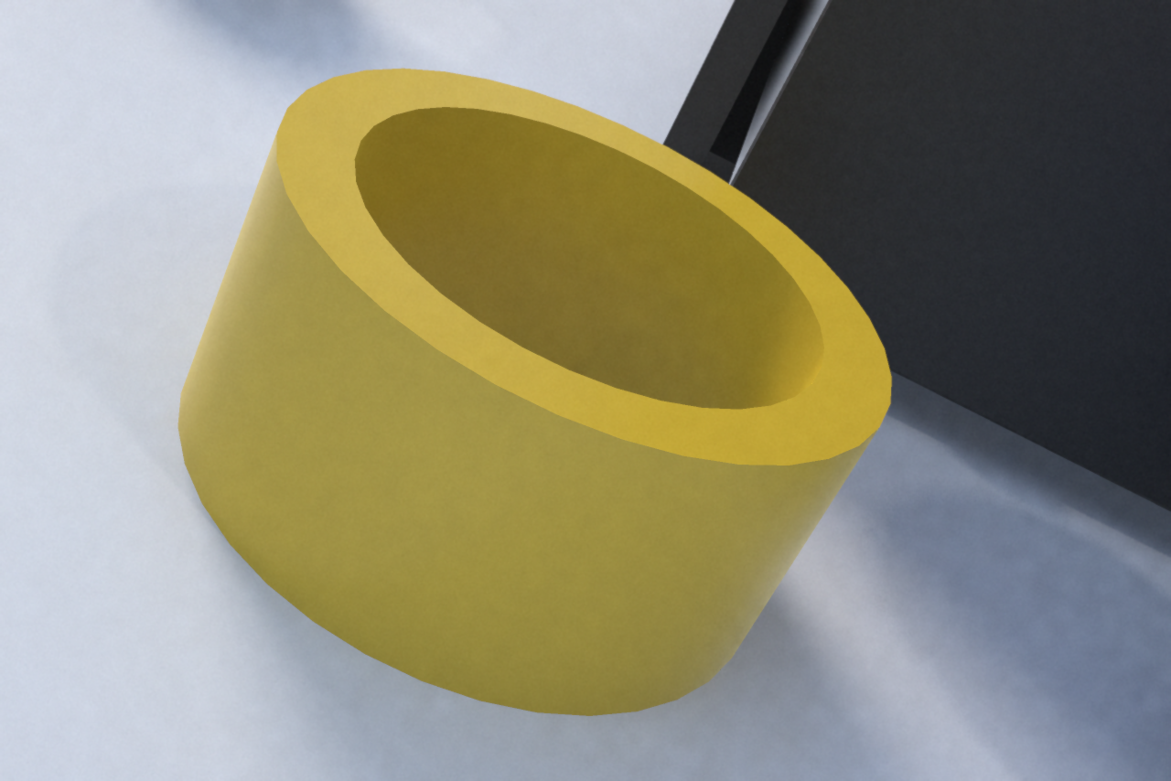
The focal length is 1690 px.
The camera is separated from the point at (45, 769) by twenty centimetres.
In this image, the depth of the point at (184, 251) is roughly thirty centimetres.
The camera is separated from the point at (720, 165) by forty-one centimetres.
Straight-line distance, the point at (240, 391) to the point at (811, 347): nine centimetres.
